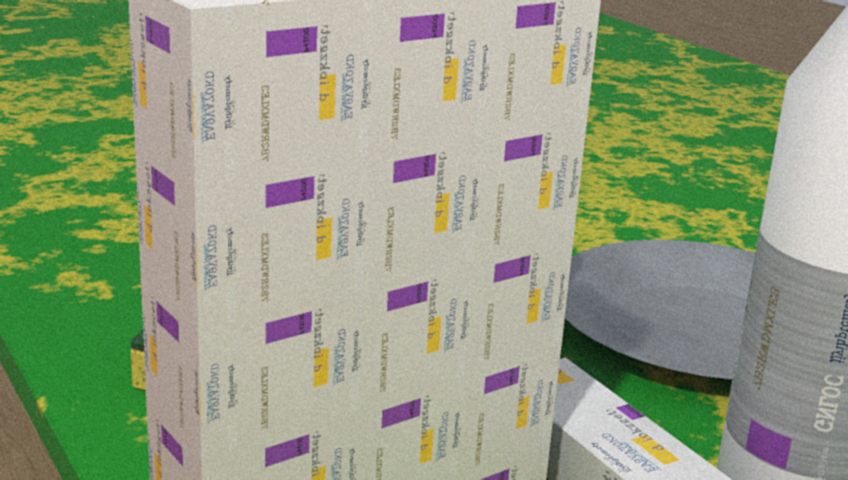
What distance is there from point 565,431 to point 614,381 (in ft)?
0.454

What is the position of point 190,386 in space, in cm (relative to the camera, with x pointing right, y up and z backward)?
(-9.5, -6.0, -47.6)

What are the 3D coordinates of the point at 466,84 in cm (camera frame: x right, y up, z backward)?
(1.8, 6.6, -49.5)

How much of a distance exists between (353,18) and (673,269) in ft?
1.711

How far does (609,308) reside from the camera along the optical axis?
85.1cm

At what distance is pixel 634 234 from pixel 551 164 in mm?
473

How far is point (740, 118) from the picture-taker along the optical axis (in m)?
1.339

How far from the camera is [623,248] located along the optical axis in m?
0.917

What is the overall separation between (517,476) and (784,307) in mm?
161

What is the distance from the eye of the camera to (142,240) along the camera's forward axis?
0.489 metres

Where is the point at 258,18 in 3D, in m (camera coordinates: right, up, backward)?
(-0.060, 0.081, -0.426)

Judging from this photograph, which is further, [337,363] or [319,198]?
[337,363]

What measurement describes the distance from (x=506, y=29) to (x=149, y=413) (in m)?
0.231

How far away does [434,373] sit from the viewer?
0.545m

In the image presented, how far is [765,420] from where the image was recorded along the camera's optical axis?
60.5 cm

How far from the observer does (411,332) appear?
1.728 feet

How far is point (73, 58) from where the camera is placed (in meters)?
1.419

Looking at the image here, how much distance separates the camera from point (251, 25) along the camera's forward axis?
425 millimetres

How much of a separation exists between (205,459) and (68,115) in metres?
0.813

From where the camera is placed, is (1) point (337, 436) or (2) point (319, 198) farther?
(1) point (337, 436)
